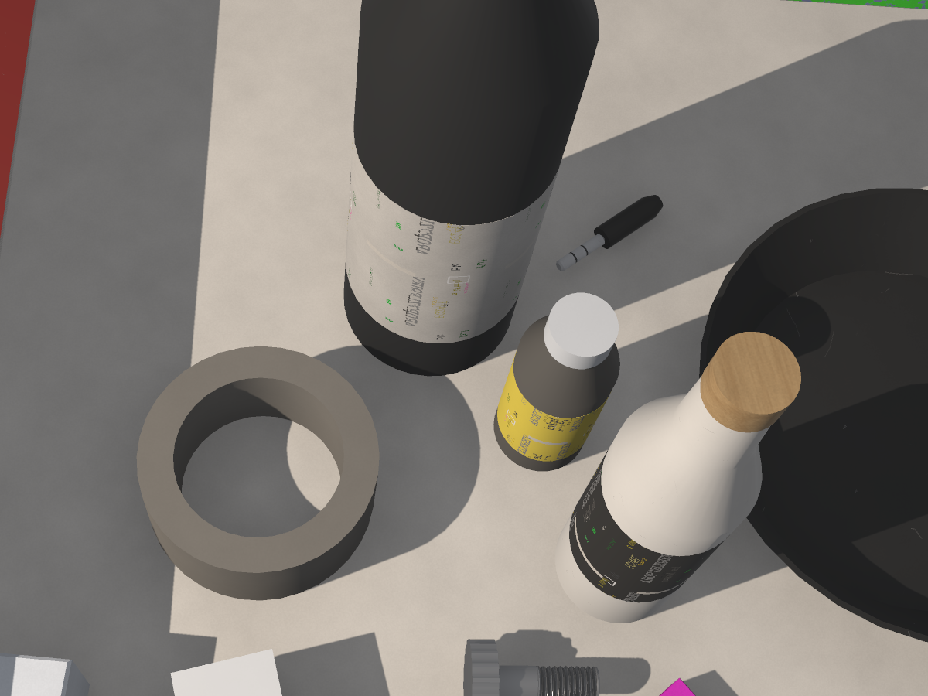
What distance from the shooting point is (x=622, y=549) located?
0.57 m

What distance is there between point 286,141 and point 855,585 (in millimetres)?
372

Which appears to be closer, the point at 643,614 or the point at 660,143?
the point at 643,614

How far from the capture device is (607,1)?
815mm

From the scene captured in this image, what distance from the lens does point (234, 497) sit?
0.67 metres

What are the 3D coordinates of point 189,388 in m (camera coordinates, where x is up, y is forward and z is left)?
(-0.019, 0.638, 0.125)

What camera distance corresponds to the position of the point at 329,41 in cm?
78.3

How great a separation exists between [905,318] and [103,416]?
41.7 cm

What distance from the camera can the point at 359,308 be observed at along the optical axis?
678 mm

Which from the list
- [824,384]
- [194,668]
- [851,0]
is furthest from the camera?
[851,0]

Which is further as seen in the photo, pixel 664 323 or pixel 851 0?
pixel 851 0

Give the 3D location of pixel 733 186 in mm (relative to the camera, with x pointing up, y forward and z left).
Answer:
(89, 771, -149)

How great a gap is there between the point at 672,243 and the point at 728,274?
6.3 cm

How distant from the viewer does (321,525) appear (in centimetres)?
61.8

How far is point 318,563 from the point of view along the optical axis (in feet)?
2.04

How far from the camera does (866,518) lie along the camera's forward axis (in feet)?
2.28

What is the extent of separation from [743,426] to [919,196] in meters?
0.31

